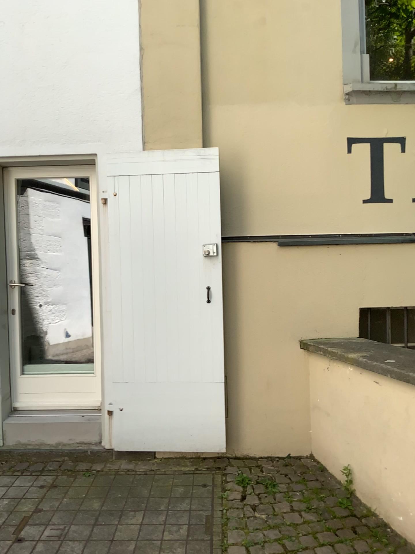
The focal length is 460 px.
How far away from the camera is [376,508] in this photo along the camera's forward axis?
255 centimetres

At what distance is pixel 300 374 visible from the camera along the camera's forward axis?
3293 millimetres

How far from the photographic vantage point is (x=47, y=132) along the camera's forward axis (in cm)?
323

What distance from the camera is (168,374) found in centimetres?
313

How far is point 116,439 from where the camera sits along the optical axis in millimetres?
3195

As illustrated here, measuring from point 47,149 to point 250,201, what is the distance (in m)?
1.48

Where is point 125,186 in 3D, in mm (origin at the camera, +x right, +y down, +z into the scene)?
(-564, -606, 3127)

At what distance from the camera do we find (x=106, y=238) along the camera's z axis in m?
3.17

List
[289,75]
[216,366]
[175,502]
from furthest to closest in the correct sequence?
[289,75] > [216,366] > [175,502]

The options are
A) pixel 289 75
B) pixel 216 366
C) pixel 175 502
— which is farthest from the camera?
pixel 289 75

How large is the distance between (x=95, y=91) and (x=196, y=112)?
720 millimetres

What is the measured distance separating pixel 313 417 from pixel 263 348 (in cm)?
59

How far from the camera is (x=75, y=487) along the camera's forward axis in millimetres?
2865

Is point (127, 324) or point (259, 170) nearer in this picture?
point (127, 324)

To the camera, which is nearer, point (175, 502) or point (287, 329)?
point (175, 502)

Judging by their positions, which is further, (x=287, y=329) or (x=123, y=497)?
(x=287, y=329)

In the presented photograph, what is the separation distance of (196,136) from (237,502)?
2366 millimetres

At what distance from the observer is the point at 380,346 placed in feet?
9.22

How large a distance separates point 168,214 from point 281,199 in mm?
858

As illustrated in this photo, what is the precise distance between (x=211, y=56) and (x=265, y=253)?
4.83 ft

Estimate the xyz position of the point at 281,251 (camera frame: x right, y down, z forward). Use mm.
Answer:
(517, -173, 3275)

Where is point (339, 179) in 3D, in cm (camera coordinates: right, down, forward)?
(97, -71, 340)

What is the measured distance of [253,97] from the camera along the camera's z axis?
3354 mm
